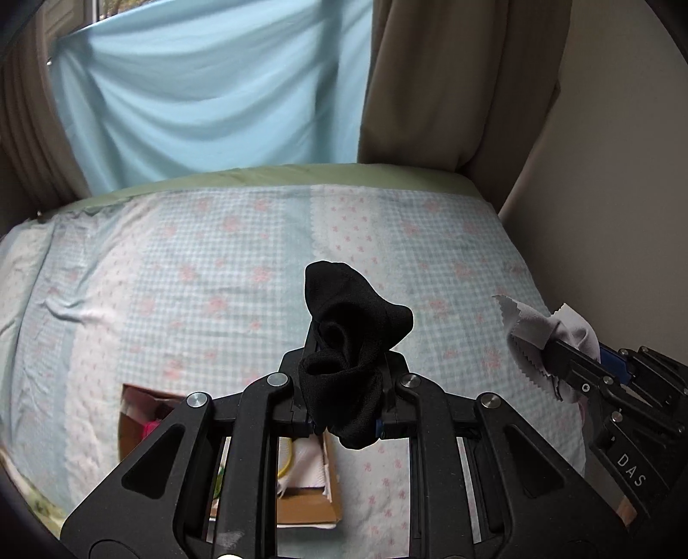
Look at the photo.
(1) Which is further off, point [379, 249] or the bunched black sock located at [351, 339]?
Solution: Point [379, 249].
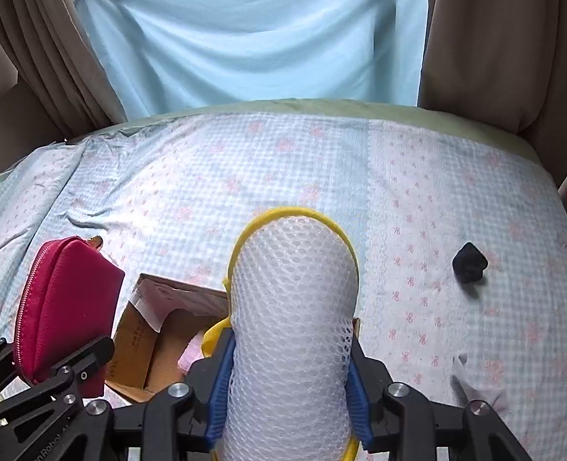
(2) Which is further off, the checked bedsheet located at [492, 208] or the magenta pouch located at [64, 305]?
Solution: The checked bedsheet.
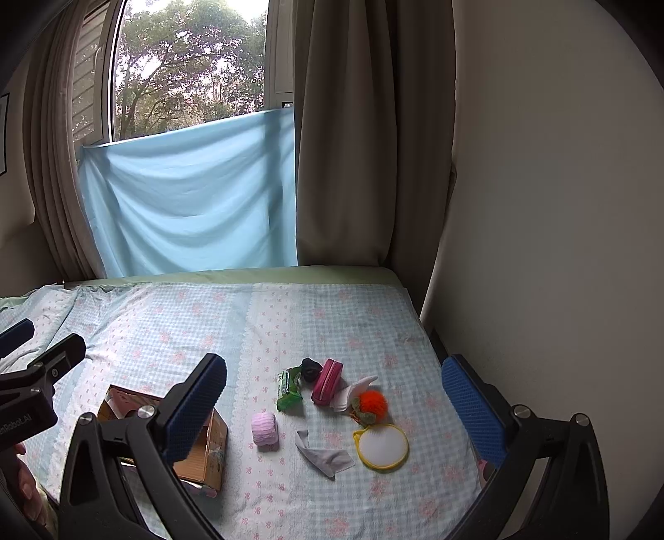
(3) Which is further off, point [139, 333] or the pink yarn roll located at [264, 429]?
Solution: Point [139, 333].
